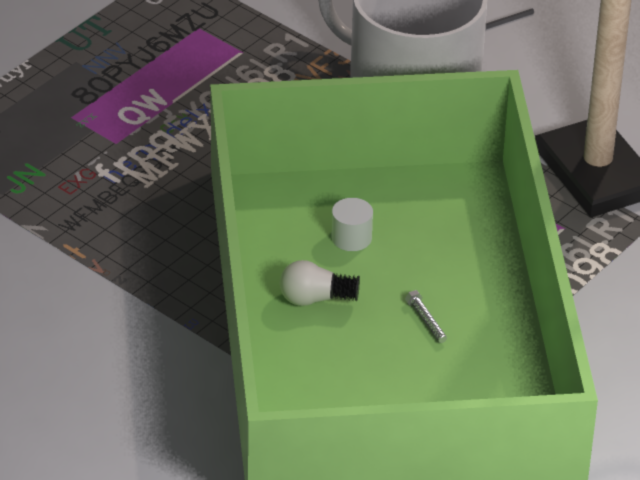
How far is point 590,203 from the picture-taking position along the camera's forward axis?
71.64 inches

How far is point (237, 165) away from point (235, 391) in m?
0.200

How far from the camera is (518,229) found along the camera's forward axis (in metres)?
1.813

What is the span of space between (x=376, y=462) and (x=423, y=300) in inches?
6.87

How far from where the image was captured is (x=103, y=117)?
6.212 feet

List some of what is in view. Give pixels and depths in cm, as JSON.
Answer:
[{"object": "cap", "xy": [352, 224], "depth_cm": 178.0}, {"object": "bolt", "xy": [425, 315], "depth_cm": 174.4}]

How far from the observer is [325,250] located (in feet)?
5.891

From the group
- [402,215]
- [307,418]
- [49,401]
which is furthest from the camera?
[402,215]

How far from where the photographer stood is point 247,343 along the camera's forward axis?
5.346 feet

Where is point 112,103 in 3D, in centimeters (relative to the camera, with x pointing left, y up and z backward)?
(14.1, 9.3, -190.4)

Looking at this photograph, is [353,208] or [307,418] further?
[353,208]

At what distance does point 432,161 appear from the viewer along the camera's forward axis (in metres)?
1.858

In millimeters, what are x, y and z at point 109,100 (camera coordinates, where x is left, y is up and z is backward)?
(143, 95, -1907)

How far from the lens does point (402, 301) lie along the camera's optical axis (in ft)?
5.781

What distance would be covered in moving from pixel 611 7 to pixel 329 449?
0.352 metres

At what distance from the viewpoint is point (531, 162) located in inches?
69.01

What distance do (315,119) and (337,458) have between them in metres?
0.294
